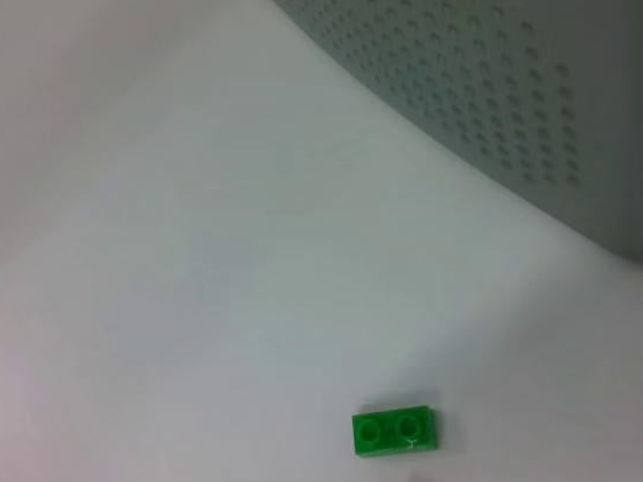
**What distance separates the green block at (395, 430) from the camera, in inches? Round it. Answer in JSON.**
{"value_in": 11}

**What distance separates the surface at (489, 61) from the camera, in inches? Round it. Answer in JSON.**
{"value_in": 8}

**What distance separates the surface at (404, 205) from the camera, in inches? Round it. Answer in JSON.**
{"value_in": 13}

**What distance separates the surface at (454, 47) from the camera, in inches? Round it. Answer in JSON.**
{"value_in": 9}

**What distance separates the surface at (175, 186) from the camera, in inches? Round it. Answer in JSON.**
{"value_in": 15}

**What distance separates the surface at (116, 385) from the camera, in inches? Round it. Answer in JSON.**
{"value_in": 14}

